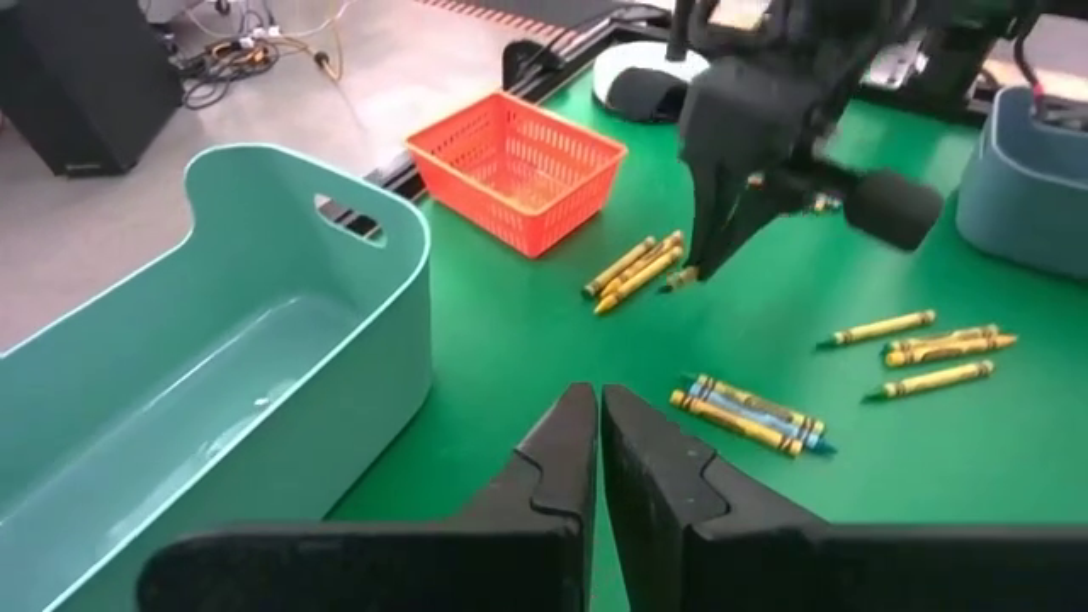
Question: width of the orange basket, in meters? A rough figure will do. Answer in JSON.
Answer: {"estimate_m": 0.16}

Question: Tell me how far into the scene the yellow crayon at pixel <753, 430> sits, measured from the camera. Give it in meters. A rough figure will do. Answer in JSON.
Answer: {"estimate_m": 0.32}

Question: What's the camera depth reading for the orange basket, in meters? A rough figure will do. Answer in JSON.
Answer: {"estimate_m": 0.51}

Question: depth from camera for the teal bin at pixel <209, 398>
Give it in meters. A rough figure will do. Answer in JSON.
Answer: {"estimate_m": 0.35}

